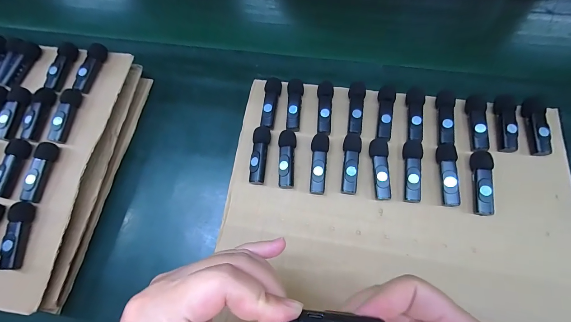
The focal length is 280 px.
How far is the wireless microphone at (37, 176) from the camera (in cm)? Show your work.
Opposite edges: (51, 142), (26, 201)
Actual span parallel to the image plane ≈ 6.8 cm
Span in pixels = √((51 - 26)² + (201 - 142)²) = 64 px
Depth = focal length × actual span / span in pixels = 280 × 6.8 / 64 = 29.8 cm
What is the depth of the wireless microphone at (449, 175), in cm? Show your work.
Opposite edges: (445, 143), (449, 206)
Actual span parallel to the image plane ≈ 6.4 cm
Span in pixels = √((449 - 445)² + (206 - 143)²) = 63 px
Depth = focal length × actual span / span in pixels = 280 × 6.4 / 63 = 28.4 cm
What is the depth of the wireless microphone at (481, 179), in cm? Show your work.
Opposite edges: (481, 150), (482, 215)
Actual span parallel to the image plane ≈ 6.5 cm
Span in pixels = √((482 - 481)² + (215 - 150)²) = 65 px
Depth = focal length × actual span / span in pixels = 280 × 6.5 / 65 = 28.0 cm
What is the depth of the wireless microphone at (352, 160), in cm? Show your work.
Opposite edges: (352, 133), (350, 194)
Actual span parallel to the image plane ≈ 6.5 cm
Span in pixels = √((352 - 350)² + (194 - 133)²) = 61 px
Depth = focal length × actual span / span in pixels = 280 × 6.5 / 61 = 29.8 cm
